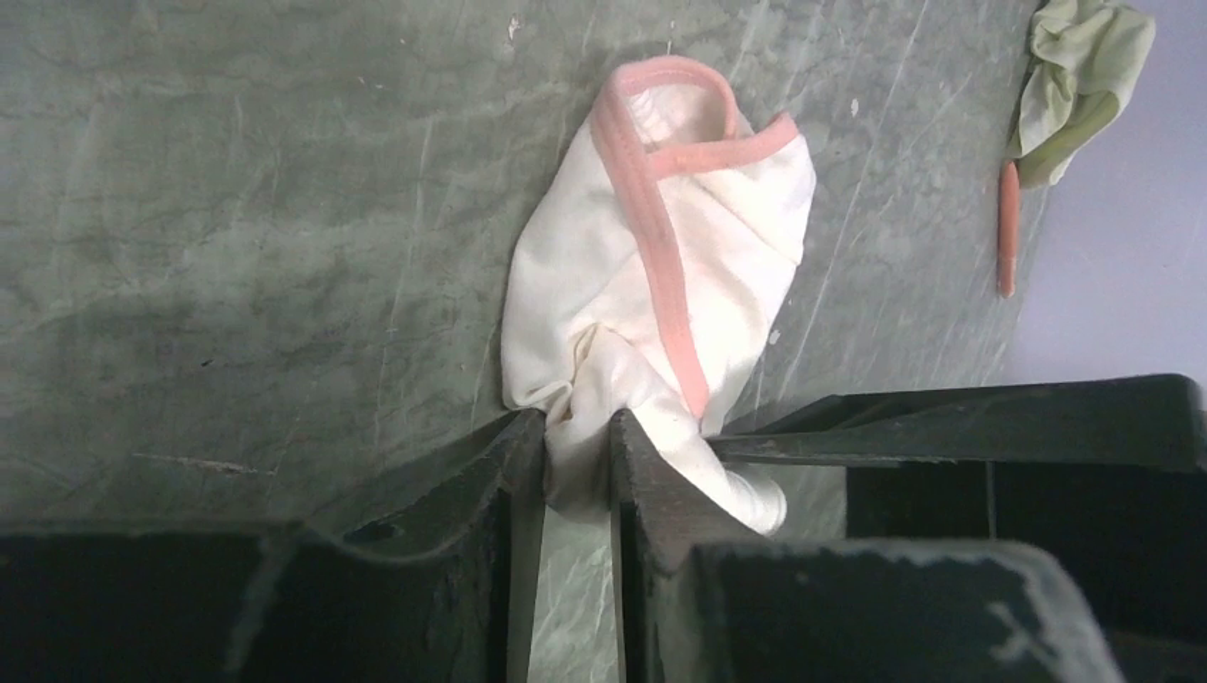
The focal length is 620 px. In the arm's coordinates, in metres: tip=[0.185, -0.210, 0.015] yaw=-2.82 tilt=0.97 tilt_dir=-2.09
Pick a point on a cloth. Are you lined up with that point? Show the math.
Cloth: pixel (655, 262)
Spot straight below the gripper: (549, 406)
Gap right in the image ≈ 0.020 m
Gap up in the image ≈ 0.035 m
Image right, in the arm's axes = (cos(yaw), sin(yaw)) = (cos(-2.82), sin(-2.82)) = (-0.949, -0.316)
Image up, in the arm's axes = (-sin(yaw), cos(yaw)) = (0.316, -0.949)
Move = gap right × image right + gap up × image up = 0.020 × (-0.949, -0.316) + 0.035 × (0.316, -0.949) = (-0.008, -0.040) m
Goal = tip + move = (0.185, -0.210) + (-0.008, -0.040) = (0.177, -0.250) m
Length of the move = √((-0.008)² + (-0.040)²) = 0.041 m
Lined up (within 0.02 m)? 0.041 ≥ 0.02, so no
